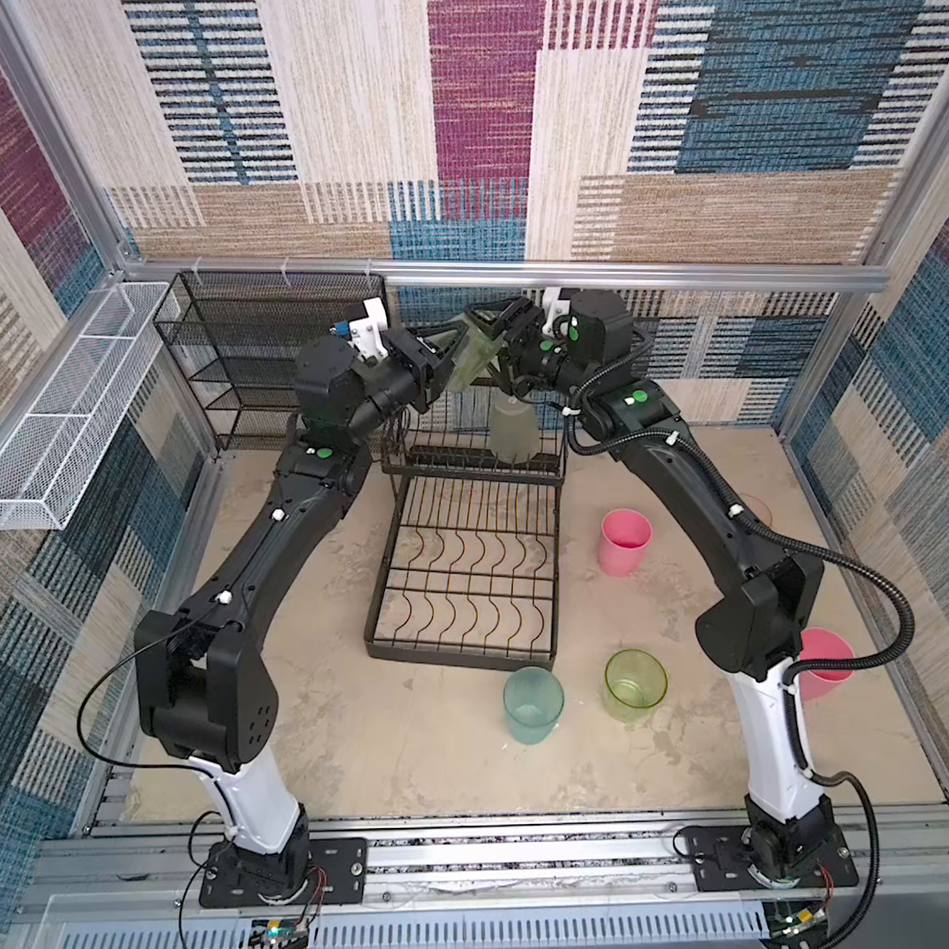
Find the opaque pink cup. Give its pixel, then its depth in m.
(623, 546), 0.934 m
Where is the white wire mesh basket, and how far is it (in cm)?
(42, 471), 72.1 cm
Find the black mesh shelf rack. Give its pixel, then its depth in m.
(229, 341), 1.085 m
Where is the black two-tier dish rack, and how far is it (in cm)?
(468, 563), 101.5 cm
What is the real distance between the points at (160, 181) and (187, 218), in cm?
5.9
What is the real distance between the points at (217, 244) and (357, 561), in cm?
55.7
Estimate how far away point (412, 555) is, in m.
1.03
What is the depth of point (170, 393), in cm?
112.3
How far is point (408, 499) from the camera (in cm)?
110.3
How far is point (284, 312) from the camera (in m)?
1.04
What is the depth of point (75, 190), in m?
0.84
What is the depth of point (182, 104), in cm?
78.7
